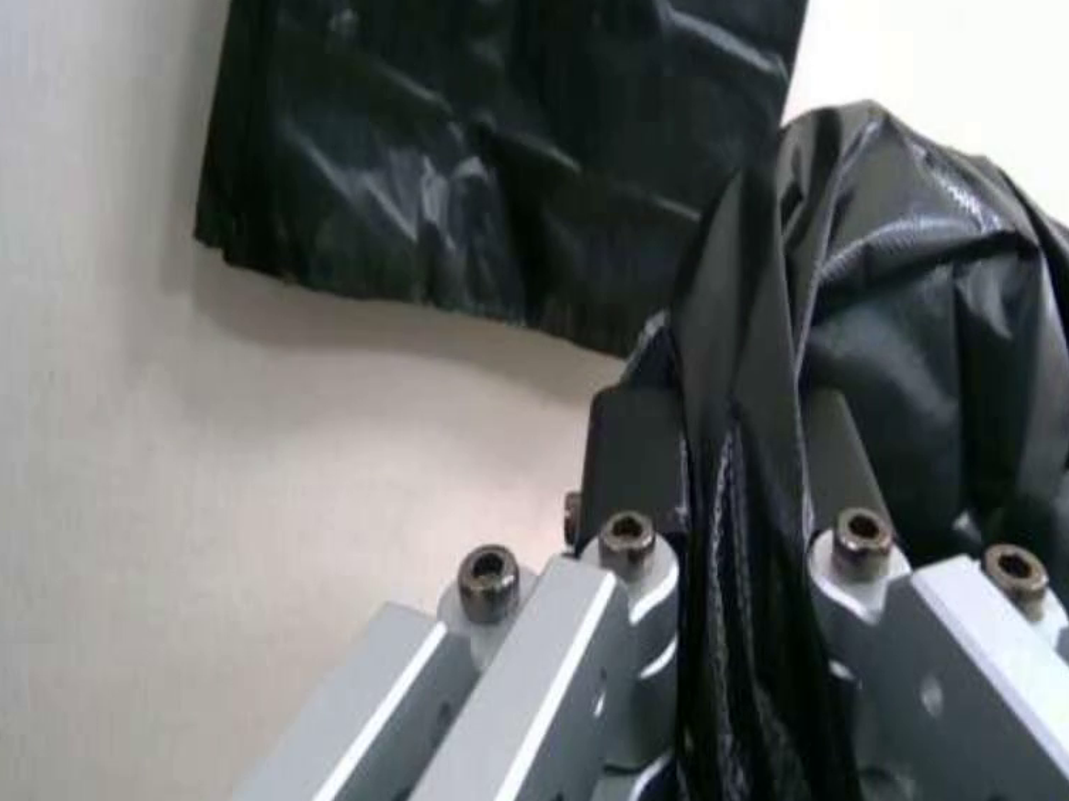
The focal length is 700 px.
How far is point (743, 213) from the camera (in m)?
0.14
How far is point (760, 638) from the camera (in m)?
0.11
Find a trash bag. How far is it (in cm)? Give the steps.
Position in the image: (501, 64)
Endpoints: (230, 15), (780, 112)
Size in pixels = √((780 - 230)² + (112 - 15)²) = 558 px
Real size ≈ 30.6 cm
Distance = focal length · real size / size in pixels = 700 · 30.6 / 558 = 38.4 cm
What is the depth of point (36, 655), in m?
0.35
